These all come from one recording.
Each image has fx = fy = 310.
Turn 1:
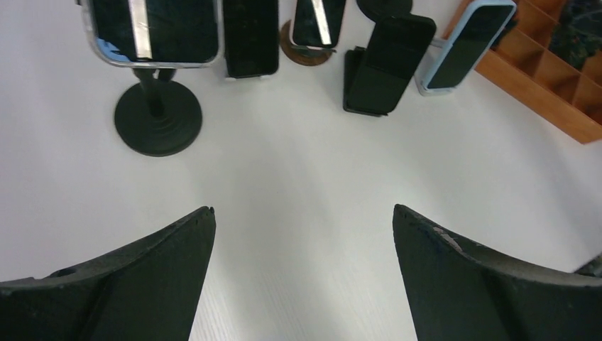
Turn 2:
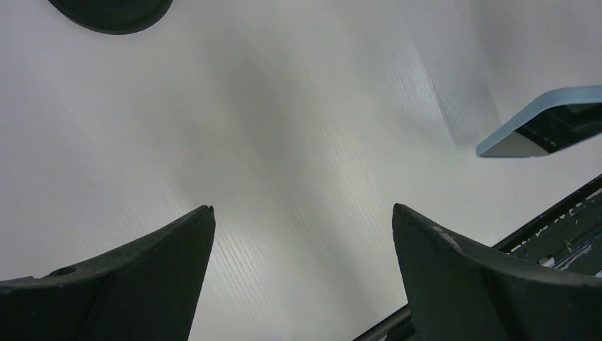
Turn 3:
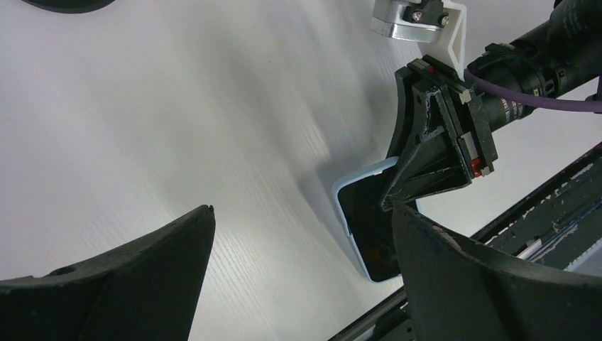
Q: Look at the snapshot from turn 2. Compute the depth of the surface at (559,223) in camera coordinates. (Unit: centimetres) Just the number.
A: 42.9
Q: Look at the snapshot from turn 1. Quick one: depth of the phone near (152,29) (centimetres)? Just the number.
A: 19.8
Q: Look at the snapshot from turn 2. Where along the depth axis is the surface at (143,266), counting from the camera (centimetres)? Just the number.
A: 8.3
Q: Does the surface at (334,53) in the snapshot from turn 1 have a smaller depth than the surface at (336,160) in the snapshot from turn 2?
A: No.
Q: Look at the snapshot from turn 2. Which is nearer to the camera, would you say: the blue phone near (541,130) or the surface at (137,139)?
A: blue phone near (541,130)
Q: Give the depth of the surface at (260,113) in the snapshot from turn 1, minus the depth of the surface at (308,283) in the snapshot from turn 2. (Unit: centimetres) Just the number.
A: 11.8
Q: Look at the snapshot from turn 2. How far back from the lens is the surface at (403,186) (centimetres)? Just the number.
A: 36.1
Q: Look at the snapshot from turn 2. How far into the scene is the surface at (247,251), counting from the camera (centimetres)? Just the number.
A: 32.1
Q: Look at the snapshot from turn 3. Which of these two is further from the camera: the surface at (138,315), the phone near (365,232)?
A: phone near (365,232)
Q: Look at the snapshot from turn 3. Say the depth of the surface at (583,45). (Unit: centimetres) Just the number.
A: 19.2
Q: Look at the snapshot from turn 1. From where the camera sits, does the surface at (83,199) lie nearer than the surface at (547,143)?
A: Yes.
